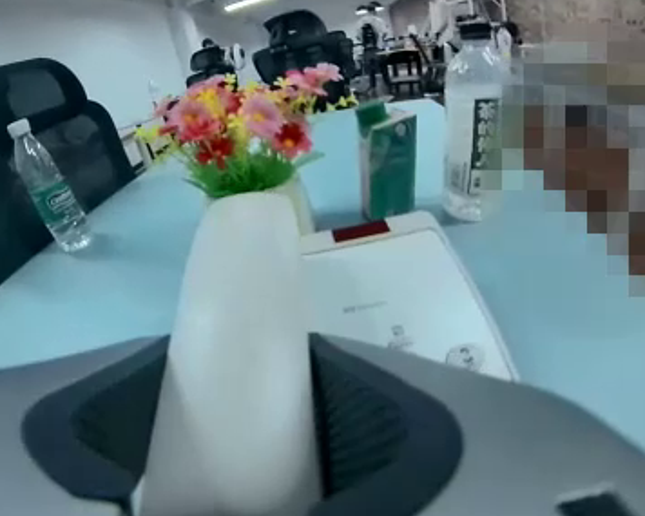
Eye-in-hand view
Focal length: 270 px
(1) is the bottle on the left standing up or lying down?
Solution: standing up
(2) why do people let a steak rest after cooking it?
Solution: resting helps the meat hold on to its juices when you cut it.
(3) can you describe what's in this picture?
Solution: a gripper with a long white object between its jaws is over a table with fake-looking flowers, a green carton, a flat white device and a couple of plastic bottles, with office chairs behind.
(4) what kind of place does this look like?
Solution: it looks like an office or lab space.
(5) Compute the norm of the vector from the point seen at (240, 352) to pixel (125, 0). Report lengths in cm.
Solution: approx 467.5 centimeters
